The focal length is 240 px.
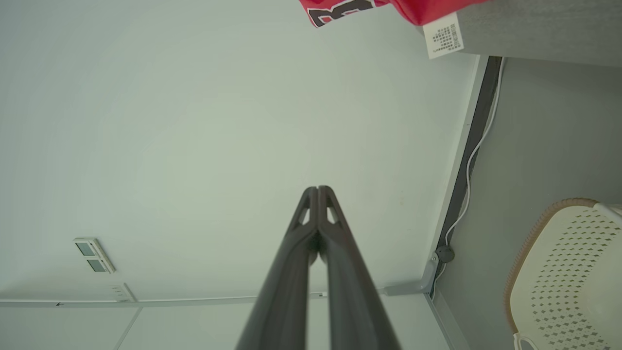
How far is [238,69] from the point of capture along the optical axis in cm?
52.8

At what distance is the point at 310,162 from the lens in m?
0.649

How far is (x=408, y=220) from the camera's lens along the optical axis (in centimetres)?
76.4

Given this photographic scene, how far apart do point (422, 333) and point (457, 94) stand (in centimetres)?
72.4

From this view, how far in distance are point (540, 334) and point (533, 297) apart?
0.059 meters

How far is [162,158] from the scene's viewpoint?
0.619 metres

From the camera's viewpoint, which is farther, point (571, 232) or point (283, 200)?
point (283, 200)

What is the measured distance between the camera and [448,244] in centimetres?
80.1

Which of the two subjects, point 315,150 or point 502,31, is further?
point 315,150

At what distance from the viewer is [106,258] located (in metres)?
0.772

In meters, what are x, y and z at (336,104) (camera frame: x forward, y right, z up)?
(0.581, 0.061, 0.168)

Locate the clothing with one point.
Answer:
(420, 9)

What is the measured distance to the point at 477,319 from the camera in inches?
26.64

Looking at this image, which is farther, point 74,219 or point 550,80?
point 74,219

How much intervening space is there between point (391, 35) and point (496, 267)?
62.3cm

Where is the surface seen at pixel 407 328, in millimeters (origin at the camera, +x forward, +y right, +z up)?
(766, 314, -501)

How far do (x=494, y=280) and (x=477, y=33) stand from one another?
2.102 ft

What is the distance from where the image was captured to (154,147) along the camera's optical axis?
60.3cm
